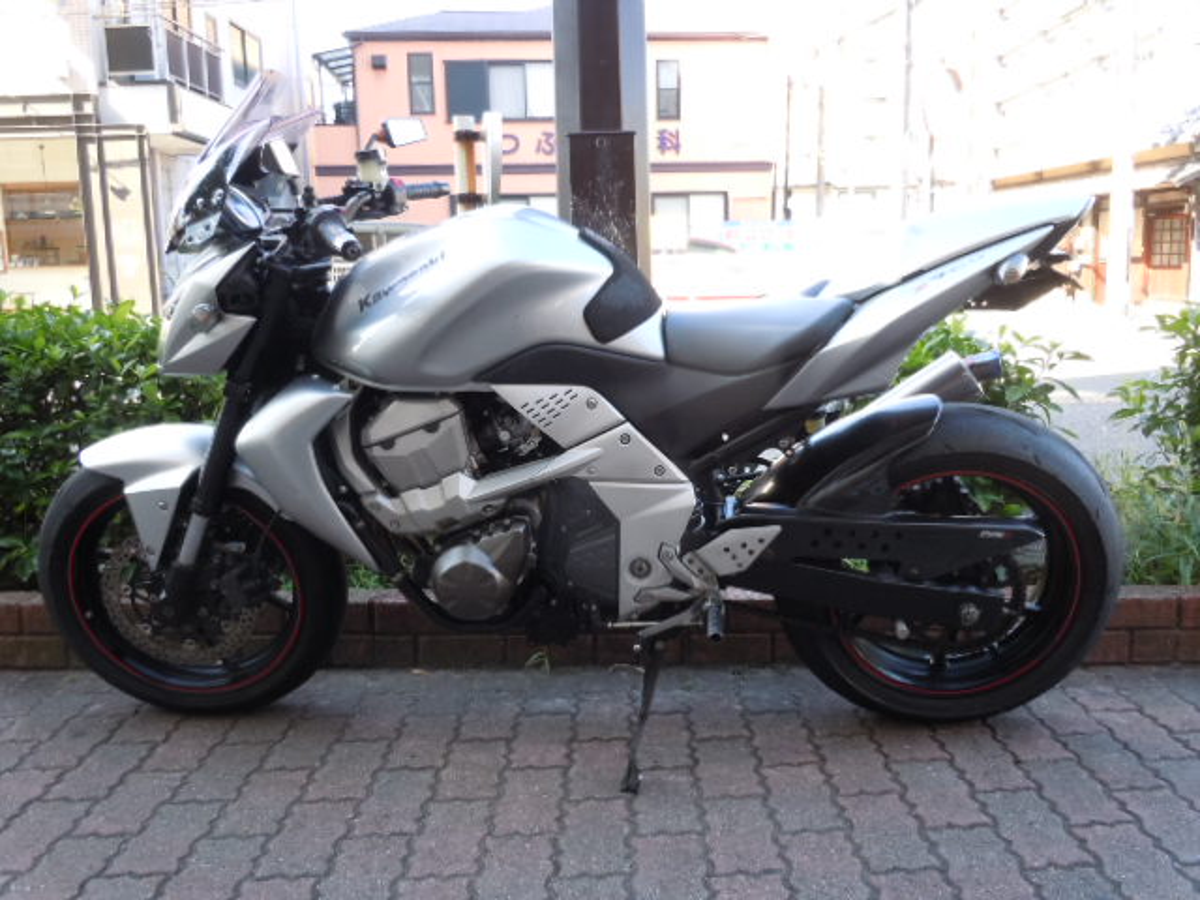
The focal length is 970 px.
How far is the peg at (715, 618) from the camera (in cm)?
159.6
